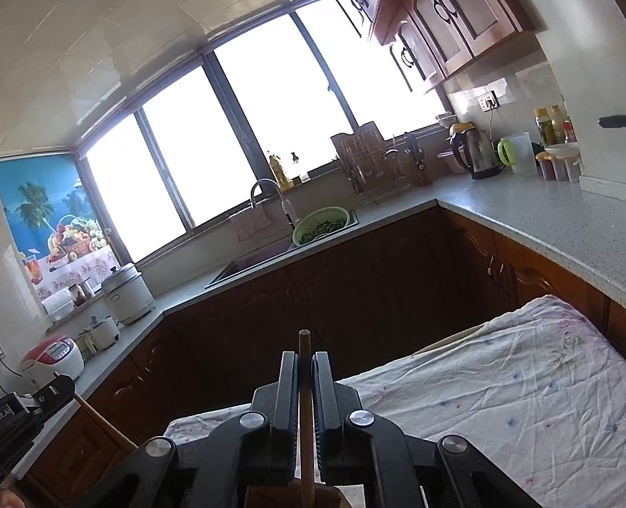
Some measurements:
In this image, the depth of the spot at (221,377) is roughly 154 cm.
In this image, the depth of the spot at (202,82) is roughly 183 cm.
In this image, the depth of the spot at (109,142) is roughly 197 cm.
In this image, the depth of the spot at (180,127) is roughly 194 cm.
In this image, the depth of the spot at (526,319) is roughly 39 cm.
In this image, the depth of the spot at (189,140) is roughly 196 cm.
